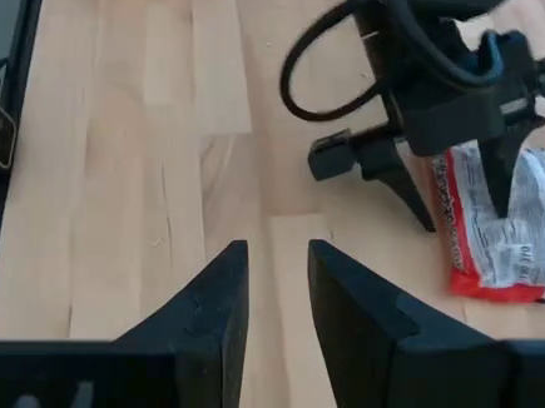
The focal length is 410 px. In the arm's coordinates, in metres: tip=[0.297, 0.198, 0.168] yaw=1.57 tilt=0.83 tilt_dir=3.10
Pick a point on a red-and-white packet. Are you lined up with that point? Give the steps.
Red-and-white packet: pixel (526, 257)
Going straight down, the gripper lands at: (248, 339)
Error right in the image ≈ 0.188 m
Error up in the image ≈ 0.049 m
Image right, in the arm's axes = (cos(yaw), sin(yaw)) = (cos(1.57), sin(1.57)) = (0.001, 1.000)
Image up, in the arm's axes = (-sin(yaw), cos(yaw)) = (-1.000, 0.001)
Move = error right * image right + error up * image up = 0.188 * (0.001, 1.000) + 0.049 * (-1.000, 0.001) = (-0.049, 0.188) m
Goal = tip + move = (0.297, 0.198) + (-0.049, 0.188) = (0.248, 0.386) m
Length of the move = sqrt((-0.049)^2 + 0.188^2) = 0.194 m
Lined up (within 0.02 m)? 0.194 >= 0.02, so no
